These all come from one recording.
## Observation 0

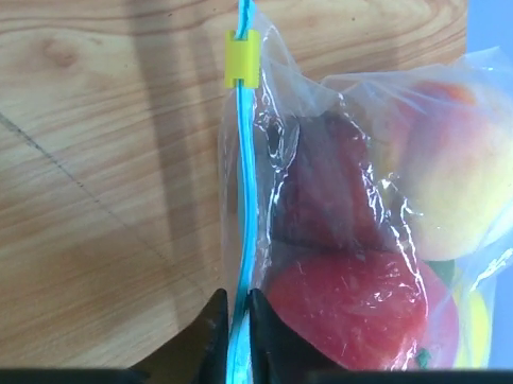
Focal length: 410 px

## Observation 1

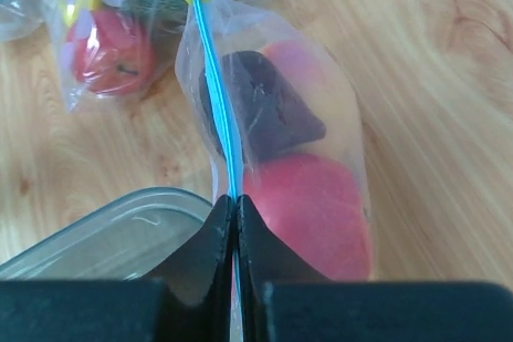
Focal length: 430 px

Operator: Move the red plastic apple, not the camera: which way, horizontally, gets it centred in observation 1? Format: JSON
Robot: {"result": "right"}
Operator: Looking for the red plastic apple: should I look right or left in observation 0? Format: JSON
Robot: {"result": "right"}
